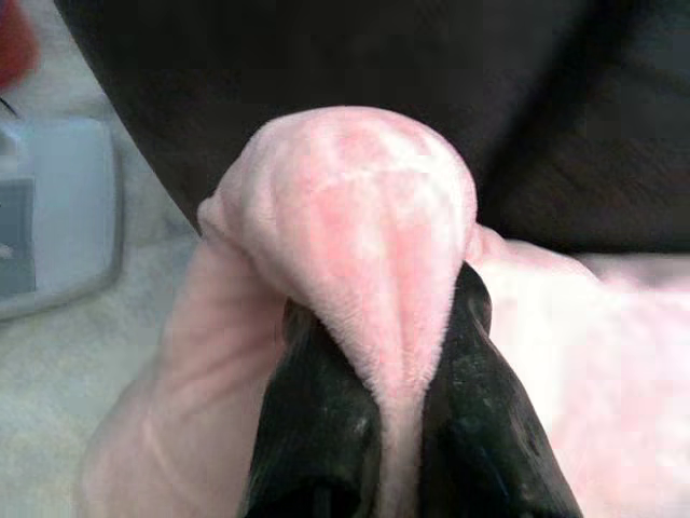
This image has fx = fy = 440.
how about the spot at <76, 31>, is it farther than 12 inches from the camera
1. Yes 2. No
2.
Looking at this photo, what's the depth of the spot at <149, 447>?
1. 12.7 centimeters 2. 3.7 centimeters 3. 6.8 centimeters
1.
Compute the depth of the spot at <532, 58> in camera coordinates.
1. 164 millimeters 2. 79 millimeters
1.
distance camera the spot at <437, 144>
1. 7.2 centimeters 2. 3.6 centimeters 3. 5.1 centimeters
1.
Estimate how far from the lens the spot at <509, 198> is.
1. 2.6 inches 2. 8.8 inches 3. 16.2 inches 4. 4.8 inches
2.
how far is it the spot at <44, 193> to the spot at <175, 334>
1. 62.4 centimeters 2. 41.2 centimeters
2.
